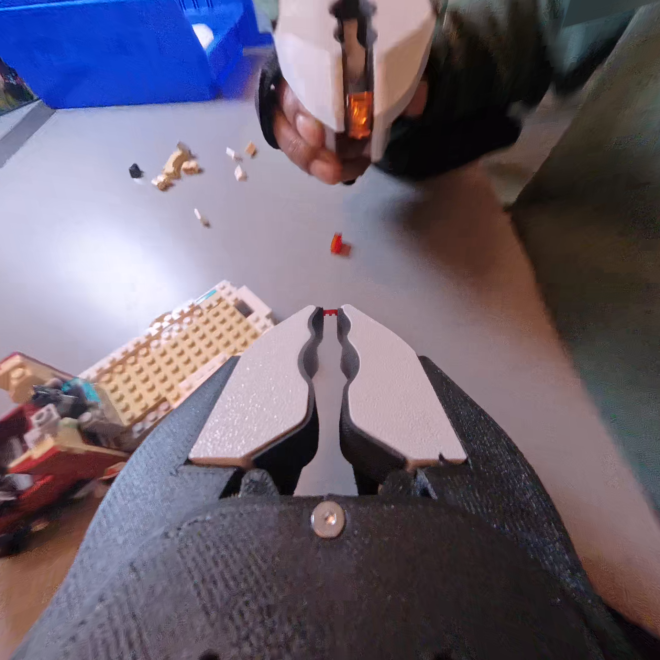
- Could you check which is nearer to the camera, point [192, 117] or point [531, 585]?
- point [531, 585]
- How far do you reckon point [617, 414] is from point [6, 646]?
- around 32 centimetres
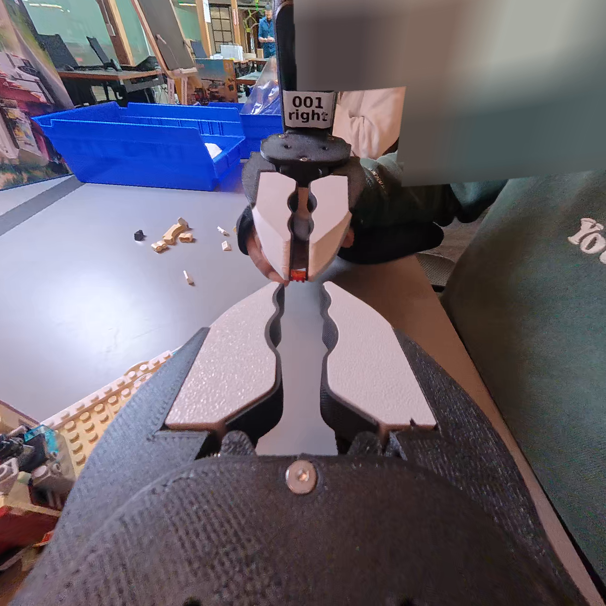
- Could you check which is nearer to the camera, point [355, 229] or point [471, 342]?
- point [471, 342]
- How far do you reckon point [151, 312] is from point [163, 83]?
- around 419 centimetres
